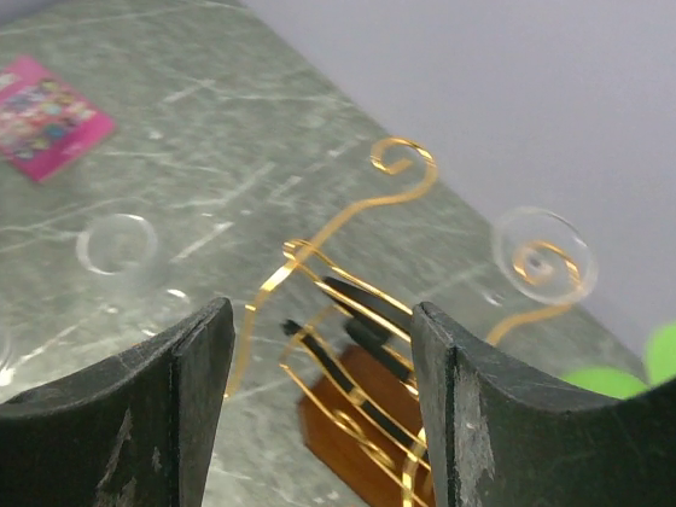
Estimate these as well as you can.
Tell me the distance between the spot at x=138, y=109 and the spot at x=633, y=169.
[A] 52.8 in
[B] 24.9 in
[B]
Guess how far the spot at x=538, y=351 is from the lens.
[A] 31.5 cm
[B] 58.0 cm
[B]
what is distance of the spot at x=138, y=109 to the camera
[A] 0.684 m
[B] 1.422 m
[A]
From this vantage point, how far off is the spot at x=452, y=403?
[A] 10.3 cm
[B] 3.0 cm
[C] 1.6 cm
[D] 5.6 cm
[A]
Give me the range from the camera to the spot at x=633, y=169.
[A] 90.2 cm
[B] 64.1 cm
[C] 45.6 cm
[C]
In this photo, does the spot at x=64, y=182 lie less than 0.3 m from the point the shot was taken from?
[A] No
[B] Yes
[A]
